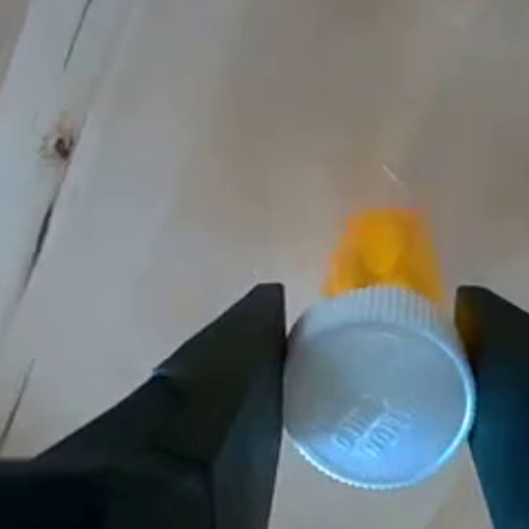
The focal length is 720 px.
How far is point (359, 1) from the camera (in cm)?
15.8
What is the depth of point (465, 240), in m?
0.170
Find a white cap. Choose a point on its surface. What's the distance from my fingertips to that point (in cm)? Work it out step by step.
Where the fingertips would meet: pixel (383, 321), depth ≈ 11.0 cm
White cap: pixel (379, 379), depth ≈ 9.4 cm
Forward = object depth - fingertip depth = 9.4 - 11.0 = -1.6 cm
Right of the fingertips ≈ -0.2 cm
Down from the fingertips ≈ 0.5 cm
Distance = √(forward² + right² + down²) = √((-1.6)² + (-0.2)² + 0.5²) = 1.7 cm
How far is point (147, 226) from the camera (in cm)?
17.4
